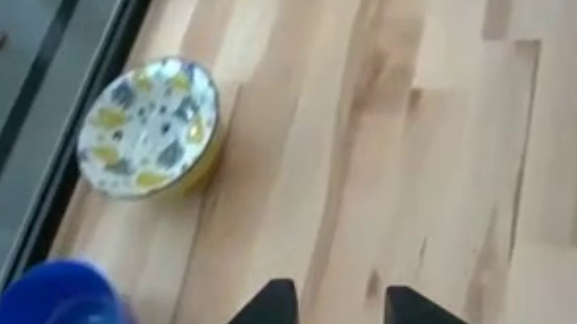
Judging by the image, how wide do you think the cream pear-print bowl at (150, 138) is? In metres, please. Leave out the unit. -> 0.113
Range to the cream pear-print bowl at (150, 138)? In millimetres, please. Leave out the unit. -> 528
